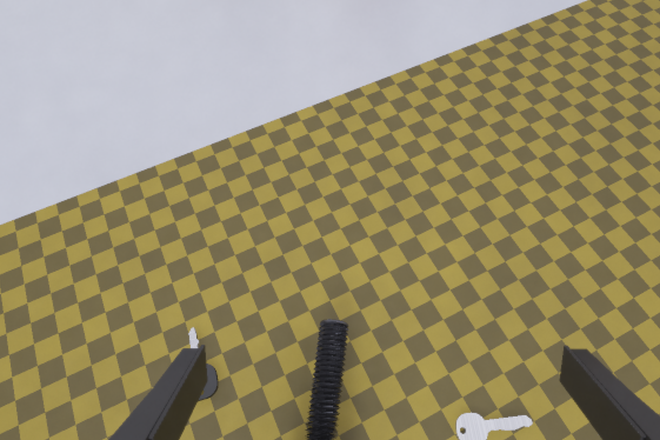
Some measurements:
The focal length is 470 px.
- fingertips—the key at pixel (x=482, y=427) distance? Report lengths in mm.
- Around 212 mm to the key at pixel (x=482, y=427).
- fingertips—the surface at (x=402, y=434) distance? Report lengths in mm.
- Around 205 mm to the surface at (x=402, y=434).
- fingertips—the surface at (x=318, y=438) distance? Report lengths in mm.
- Around 179 mm to the surface at (x=318, y=438).
